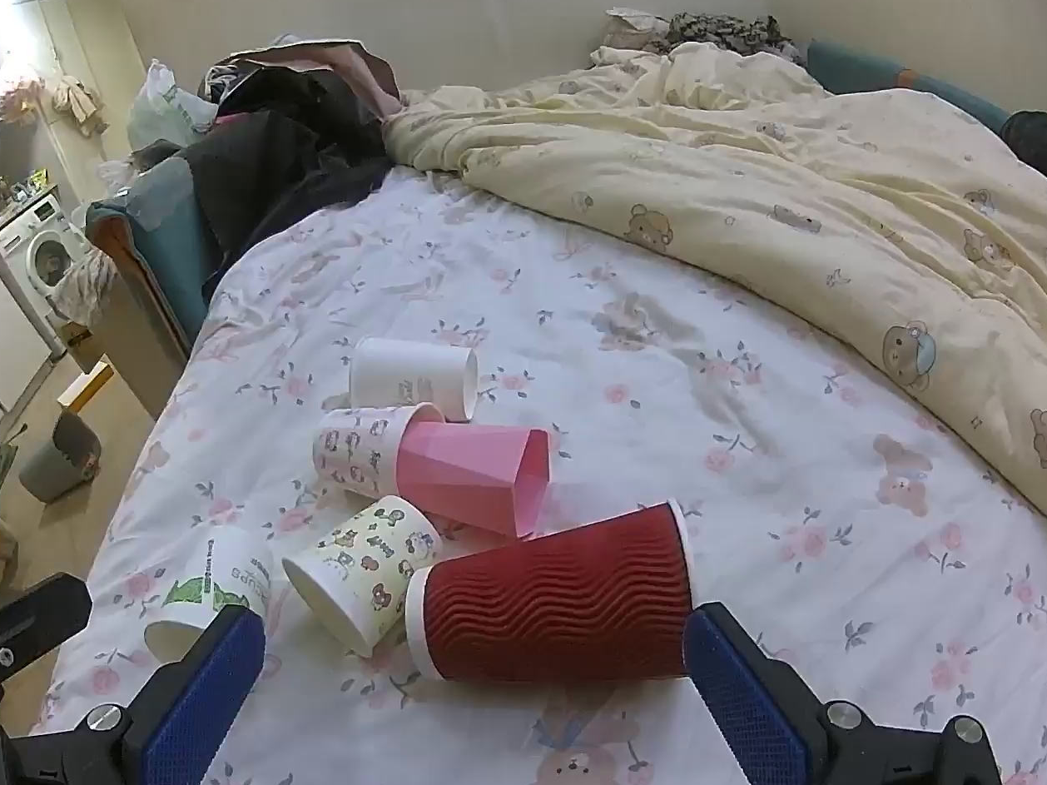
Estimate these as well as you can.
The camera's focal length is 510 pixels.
Does the red ribbed cup at pixel <592, 602> fit in 6 inches of space side to side? Yes
The red ribbed cup at pixel <592, 602> is how far from the camera? Round it. Answer in a sentence. The red ribbed cup at pixel <592, 602> appears at a camera distance of 8 inches.
I need the actual distance from the bear-patterned cup at pixel <352, 579> to the printed white cup at pixel <227, 568>, not the on-screen one. Round it. Answer in a sentence. As the crow flies, the bear-patterned cup at pixel <352, 579> to the printed white cup at pixel <227, 568> is 3 inches.
How far away from the viewer does the bear-patterned cup at pixel <352, 579> sit? Round it. Answer in a sentence. The depth of the bear-patterned cup at pixel <352, 579> is 10 inches.
